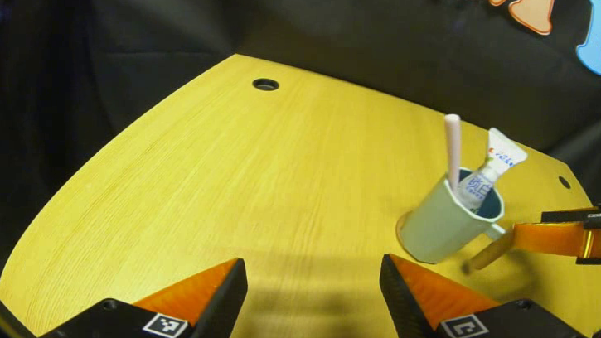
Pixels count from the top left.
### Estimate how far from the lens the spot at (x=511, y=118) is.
52.0 centimetres

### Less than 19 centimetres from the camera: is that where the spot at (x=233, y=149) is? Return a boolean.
False

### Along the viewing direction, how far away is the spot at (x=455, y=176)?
20.0 centimetres

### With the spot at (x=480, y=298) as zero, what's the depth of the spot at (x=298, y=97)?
38.8 centimetres

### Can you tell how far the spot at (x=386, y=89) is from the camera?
55.6 centimetres

